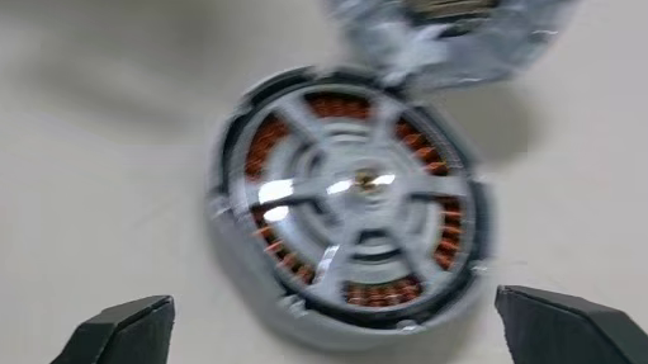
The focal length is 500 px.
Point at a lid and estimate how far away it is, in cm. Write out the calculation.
Location: (438, 18)
Opposite edges: (340, 19), (562, 19)
Size in the image = 562 - 340 = 222 px
Actual size ~ 7.3 cm
Distance from the camera = focal length * actual size / size in the image = 500 * 7.3 / 222 = 16.4 cm
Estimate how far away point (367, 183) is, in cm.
16.0
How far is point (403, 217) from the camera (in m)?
0.160
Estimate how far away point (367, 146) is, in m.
0.166
